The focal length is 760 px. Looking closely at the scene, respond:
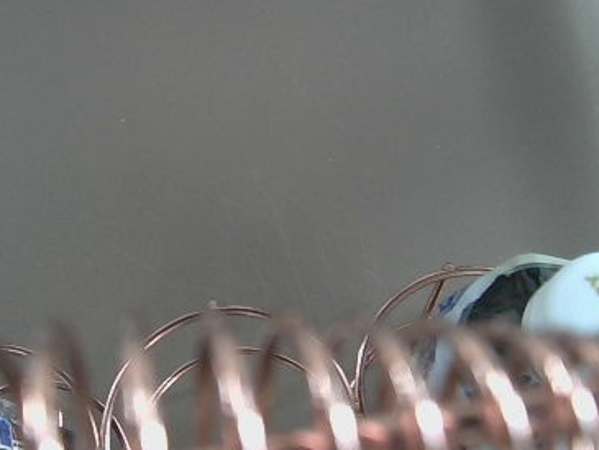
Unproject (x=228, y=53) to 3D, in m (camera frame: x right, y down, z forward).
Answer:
(-0.042, -0.102, 0.455)

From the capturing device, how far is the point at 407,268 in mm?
399

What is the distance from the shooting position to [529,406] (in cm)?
15.5

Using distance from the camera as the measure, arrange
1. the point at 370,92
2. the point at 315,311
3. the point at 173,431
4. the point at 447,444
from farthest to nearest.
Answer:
the point at 370,92 → the point at 315,311 → the point at 173,431 → the point at 447,444

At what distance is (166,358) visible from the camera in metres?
0.375

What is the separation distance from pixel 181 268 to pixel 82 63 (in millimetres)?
148

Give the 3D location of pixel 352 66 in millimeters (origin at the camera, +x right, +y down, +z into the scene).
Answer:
(30, -92, 452)

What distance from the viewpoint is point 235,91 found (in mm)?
444

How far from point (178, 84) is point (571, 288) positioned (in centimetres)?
32.1

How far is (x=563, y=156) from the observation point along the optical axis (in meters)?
0.428

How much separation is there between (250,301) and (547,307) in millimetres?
237

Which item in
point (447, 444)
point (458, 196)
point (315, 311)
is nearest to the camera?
point (447, 444)

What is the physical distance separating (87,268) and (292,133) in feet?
0.446

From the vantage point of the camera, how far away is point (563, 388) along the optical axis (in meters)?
0.154

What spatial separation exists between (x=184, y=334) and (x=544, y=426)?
0.253 m

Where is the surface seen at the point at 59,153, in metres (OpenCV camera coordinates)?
(-0.136, -0.041, 0.424)

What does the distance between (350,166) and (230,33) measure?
11.5cm

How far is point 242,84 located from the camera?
0.445m

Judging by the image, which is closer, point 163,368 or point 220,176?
point 163,368

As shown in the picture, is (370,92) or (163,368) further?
(370,92)

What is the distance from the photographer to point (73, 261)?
1.299 feet

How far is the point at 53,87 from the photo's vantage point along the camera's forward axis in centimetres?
44.3

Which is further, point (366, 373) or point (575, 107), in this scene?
point (575, 107)
